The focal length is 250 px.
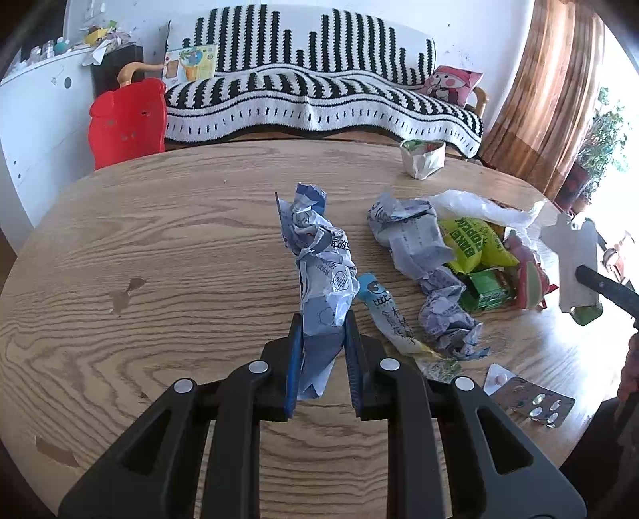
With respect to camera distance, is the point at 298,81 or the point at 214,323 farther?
the point at 298,81

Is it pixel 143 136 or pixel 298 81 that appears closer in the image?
pixel 143 136

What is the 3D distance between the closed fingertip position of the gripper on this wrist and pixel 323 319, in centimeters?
2.3

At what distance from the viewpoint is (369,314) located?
0.18 metres

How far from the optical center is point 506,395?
118mm

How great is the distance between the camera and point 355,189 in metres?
0.29

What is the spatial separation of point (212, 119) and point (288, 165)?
1.981 feet

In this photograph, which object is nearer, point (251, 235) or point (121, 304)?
point (121, 304)

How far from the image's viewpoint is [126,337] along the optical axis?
135mm

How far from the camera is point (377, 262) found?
21.4 cm

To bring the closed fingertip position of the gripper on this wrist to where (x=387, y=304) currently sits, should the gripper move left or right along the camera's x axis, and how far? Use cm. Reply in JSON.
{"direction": "right", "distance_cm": 4.6}

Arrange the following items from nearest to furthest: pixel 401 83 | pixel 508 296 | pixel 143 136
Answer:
pixel 508 296
pixel 143 136
pixel 401 83

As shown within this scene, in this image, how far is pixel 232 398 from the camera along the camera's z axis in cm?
6.1

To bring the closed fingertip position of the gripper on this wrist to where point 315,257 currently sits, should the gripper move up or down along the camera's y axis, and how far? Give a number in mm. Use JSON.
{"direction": "up", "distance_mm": 35}

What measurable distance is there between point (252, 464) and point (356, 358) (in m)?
0.05

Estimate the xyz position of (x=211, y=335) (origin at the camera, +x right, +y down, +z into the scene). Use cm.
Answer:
(-7.4, 5.3, 15.1)

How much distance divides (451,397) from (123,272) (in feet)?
0.81

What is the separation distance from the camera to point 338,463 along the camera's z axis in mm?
106

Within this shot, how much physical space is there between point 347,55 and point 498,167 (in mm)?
1680

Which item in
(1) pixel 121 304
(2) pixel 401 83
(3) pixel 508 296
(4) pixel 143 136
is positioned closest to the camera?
(1) pixel 121 304

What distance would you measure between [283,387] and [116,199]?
33.3 cm

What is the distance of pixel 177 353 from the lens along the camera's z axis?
0.450ft

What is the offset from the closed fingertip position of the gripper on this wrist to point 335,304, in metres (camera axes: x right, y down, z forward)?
(0.007, -0.014, -0.019)

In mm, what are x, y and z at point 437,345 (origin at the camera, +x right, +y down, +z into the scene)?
(82, 61, 151)

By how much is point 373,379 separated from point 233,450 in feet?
0.17

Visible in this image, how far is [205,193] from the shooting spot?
0.840 feet

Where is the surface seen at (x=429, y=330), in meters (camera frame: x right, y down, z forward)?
(0.073, 0.048, 0.148)
